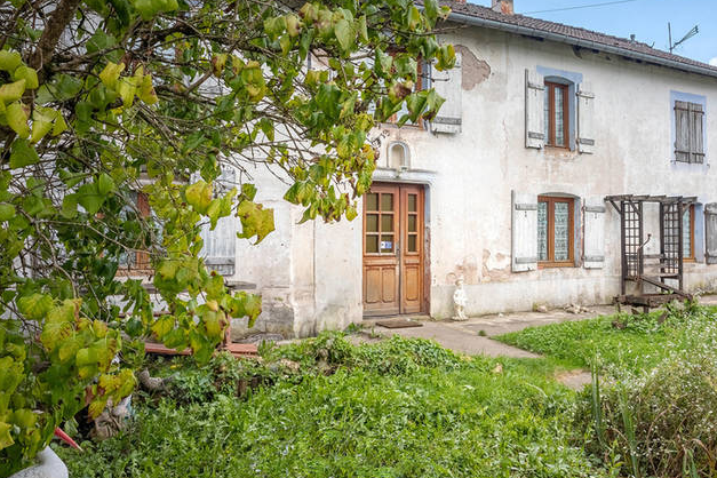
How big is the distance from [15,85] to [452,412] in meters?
3.84

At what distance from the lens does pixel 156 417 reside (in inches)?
183

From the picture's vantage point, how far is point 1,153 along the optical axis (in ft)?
4.97

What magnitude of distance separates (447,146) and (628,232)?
4.38 m

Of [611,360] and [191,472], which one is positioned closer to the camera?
[191,472]

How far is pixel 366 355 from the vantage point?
19.6 feet

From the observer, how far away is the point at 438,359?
620 centimetres

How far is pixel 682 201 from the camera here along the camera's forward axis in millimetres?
10518

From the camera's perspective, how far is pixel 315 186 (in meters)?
2.17

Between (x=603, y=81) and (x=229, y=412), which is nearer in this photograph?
(x=229, y=412)

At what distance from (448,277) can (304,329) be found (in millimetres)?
2598

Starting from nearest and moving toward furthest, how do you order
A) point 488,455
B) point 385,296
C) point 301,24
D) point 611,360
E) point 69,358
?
point 69,358 → point 301,24 → point 488,455 → point 611,360 → point 385,296

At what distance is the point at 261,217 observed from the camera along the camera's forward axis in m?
1.49

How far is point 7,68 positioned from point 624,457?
3.75 metres

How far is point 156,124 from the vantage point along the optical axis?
185 cm

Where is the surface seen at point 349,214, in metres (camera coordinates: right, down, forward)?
(-0.02, -0.10, 2.36)

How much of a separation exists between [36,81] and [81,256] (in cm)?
130

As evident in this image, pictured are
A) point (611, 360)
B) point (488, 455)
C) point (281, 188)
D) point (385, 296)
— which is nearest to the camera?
point (488, 455)

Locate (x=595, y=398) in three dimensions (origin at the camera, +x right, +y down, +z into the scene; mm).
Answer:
(1626, 1091, 3835)

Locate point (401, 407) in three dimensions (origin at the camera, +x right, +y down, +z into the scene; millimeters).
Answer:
(362, 1267, 4497)

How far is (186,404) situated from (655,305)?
7.93 metres

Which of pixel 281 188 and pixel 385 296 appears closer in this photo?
pixel 281 188

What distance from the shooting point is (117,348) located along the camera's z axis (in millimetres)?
1384
